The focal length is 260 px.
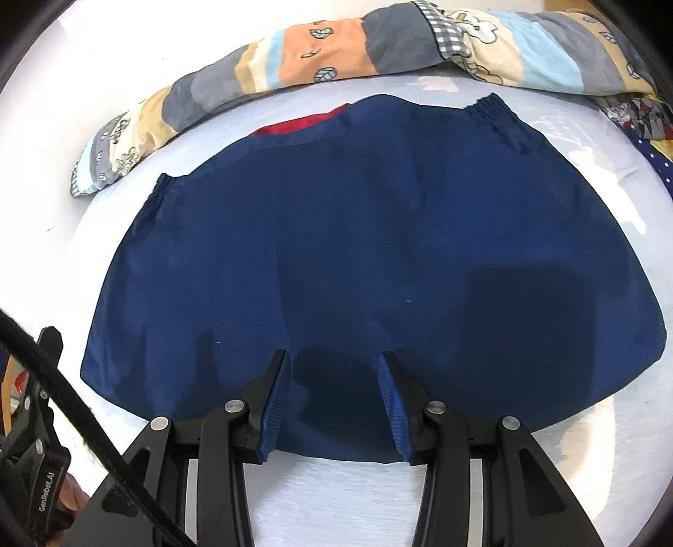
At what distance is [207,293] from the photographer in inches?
7.57

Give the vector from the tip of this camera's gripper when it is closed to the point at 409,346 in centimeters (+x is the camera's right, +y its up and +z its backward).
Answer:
(4.1, 0.5, -0.4)

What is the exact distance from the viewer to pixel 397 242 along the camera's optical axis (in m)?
0.166

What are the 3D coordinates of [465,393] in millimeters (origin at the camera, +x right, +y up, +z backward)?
(69, -53, -111)

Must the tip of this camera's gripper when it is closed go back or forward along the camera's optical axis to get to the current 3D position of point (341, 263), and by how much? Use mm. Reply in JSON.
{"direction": "forward", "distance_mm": 41}

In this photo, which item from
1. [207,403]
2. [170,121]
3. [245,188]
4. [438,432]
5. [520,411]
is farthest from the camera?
[170,121]

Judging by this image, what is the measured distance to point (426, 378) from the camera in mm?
122

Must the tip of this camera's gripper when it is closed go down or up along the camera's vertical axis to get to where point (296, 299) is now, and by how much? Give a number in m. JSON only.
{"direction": "up", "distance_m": 0.030}

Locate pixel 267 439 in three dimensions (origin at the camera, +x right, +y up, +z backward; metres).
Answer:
(-0.020, -0.048, -0.070)

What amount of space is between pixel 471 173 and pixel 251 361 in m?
0.220

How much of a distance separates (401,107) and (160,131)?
596mm

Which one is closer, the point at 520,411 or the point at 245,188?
the point at 520,411

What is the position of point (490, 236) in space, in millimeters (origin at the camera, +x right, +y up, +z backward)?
(107, 35, -147)

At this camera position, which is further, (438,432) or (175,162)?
(175,162)

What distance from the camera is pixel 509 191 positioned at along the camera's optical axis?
0.514 ft

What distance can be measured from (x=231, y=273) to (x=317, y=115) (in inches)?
8.78

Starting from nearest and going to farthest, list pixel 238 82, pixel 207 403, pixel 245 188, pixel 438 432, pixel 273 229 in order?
pixel 438 432, pixel 207 403, pixel 273 229, pixel 245 188, pixel 238 82

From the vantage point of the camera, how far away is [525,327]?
11.5 cm

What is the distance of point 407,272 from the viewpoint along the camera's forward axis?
15.4 centimetres

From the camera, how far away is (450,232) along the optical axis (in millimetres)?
158

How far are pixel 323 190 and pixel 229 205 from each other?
0.099 meters

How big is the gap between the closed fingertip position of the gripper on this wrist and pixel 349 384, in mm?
18

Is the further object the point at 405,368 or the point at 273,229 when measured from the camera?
the point at 273,229

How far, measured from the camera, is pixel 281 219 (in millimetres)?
200

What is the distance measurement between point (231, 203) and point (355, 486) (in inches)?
10.06

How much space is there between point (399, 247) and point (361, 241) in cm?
2.6

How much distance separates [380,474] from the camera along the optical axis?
0.116m
